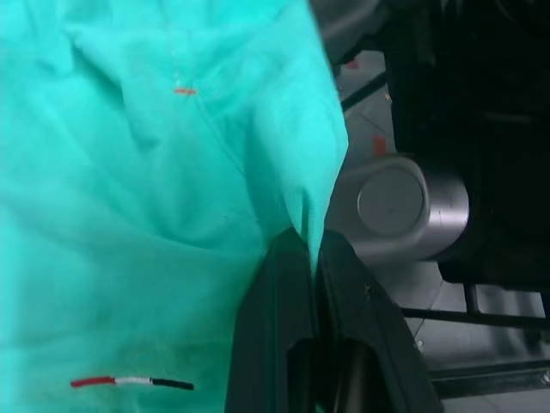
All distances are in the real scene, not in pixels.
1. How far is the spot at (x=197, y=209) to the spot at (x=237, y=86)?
0.04 meters
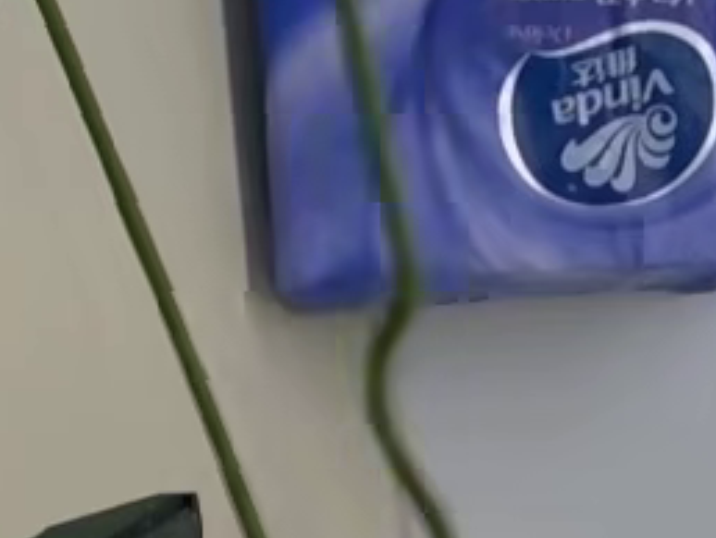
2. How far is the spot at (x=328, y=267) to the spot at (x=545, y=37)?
0.16 meters
